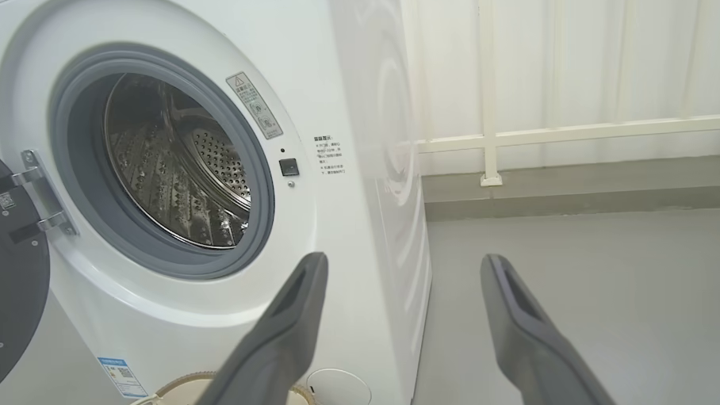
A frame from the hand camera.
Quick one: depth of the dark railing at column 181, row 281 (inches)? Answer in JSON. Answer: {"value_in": null}
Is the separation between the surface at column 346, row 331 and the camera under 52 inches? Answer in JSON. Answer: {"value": true}
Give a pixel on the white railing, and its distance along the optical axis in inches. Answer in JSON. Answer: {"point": [639, 127], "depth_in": 46.1}
